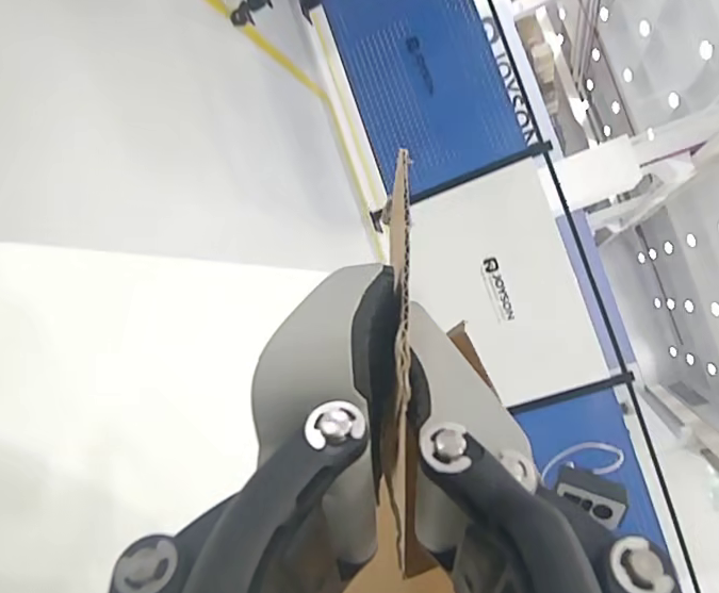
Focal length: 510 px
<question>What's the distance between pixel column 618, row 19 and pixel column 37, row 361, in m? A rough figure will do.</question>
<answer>7.22 m.</answer>
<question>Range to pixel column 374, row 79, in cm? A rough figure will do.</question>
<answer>330 cm.</answer>
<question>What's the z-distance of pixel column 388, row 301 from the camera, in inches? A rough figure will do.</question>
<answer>5 in.</answer>
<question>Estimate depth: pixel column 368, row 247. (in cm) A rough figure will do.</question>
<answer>305 cm.</answer>
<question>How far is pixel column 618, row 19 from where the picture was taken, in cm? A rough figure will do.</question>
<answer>581 cm.</answer>
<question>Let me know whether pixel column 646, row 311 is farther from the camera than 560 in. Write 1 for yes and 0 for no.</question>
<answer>0</answer>
